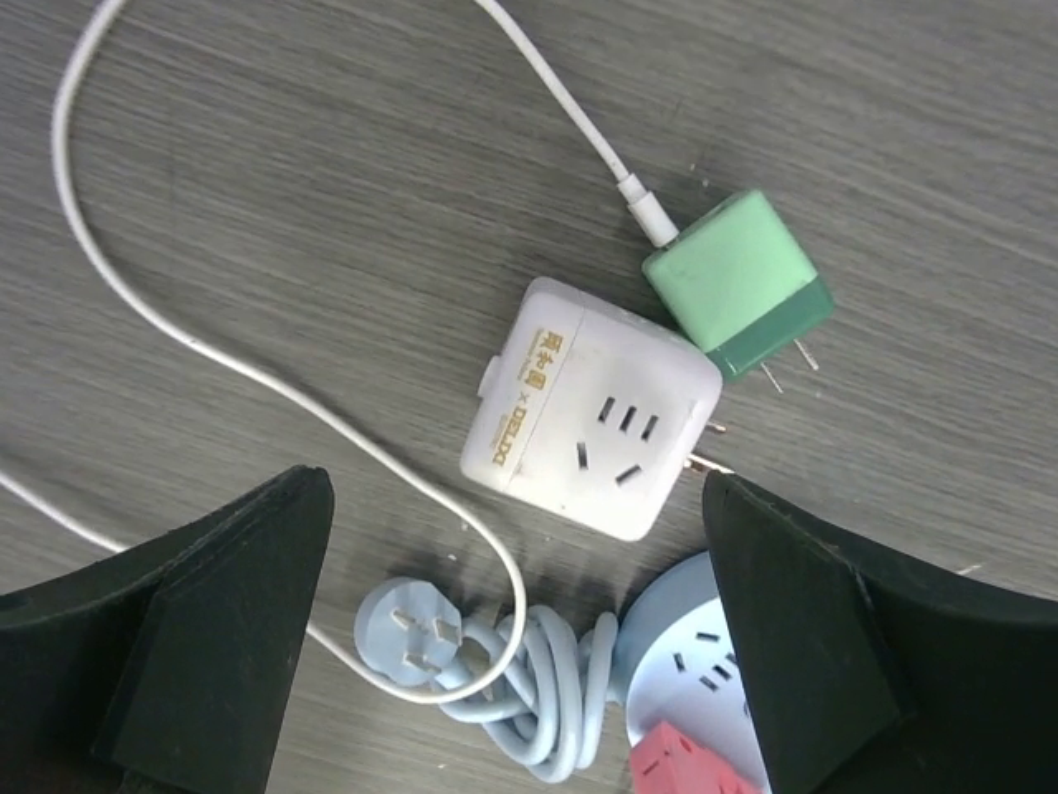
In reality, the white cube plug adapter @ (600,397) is 6 cm wide.
